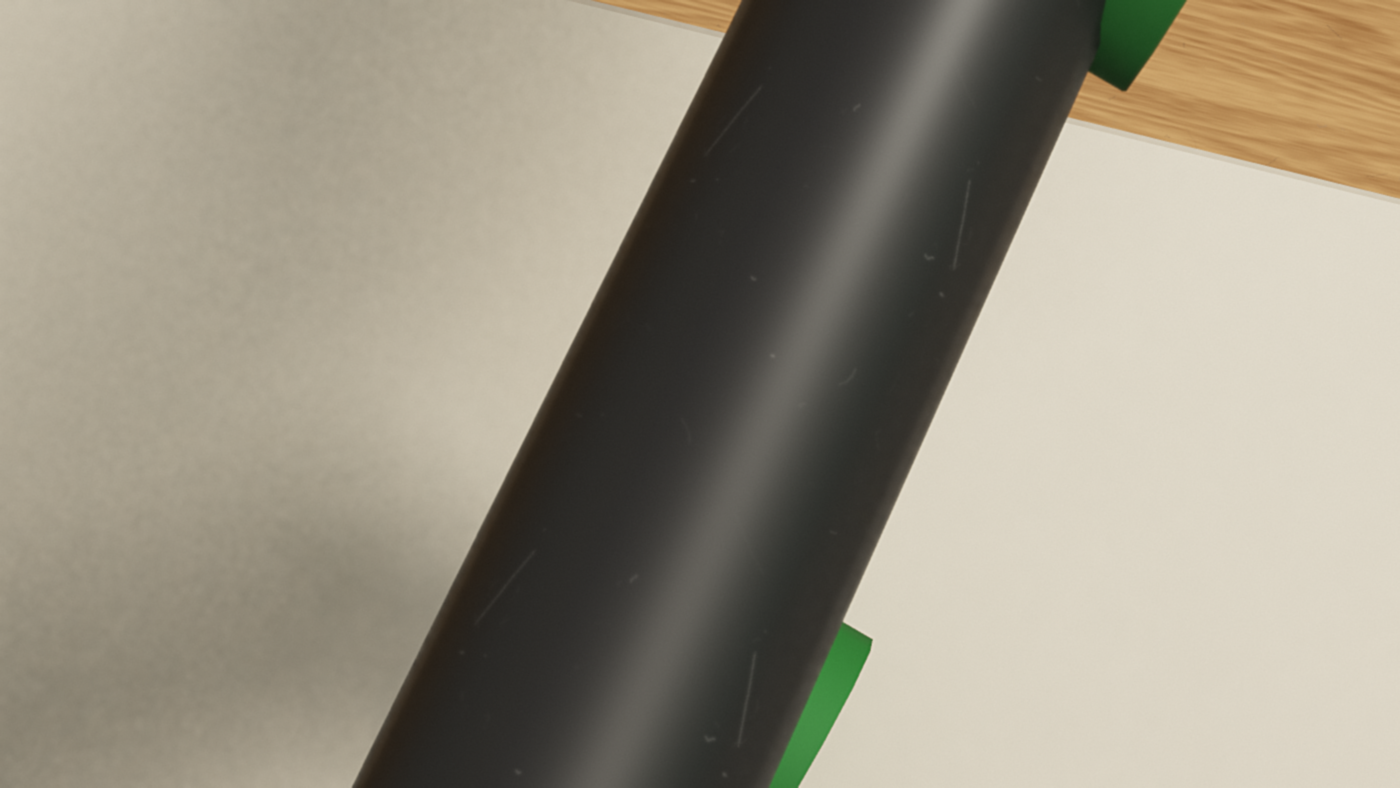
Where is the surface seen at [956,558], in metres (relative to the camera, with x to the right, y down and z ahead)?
(0.066, 0.042, 0.791)

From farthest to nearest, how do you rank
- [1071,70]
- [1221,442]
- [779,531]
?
1. [1221,442]
2. [1071,70]
3. [779,531]

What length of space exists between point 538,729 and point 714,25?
4.069ft

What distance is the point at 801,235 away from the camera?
0.369m

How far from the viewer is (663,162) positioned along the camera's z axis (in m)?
0.392

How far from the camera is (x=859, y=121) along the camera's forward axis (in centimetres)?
37.4

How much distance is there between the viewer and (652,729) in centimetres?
34.9

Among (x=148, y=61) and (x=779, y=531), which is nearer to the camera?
(x=779, y=531)

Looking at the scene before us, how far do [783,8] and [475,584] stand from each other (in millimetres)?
83

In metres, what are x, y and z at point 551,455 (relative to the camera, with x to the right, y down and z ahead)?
(-0.018, 0.007, 0.366)

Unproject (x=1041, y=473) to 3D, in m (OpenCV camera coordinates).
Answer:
(0.088, 0.020, 0.793)

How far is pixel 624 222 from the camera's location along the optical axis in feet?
2.615

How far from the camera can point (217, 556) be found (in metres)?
0.785

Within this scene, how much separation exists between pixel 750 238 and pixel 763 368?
0.055 ft

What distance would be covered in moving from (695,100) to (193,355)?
0.418 meters

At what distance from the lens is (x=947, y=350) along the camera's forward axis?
0.380 m

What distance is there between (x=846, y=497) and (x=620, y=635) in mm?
34

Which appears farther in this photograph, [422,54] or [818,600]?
[422,54]

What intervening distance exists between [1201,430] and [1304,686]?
0.231ft

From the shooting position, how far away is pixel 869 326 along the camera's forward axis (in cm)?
36.9

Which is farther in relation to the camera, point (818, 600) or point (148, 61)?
point (148, 61)

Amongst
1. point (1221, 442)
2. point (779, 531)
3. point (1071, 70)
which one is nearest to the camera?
point (779, 531)

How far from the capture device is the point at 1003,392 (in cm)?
79.5
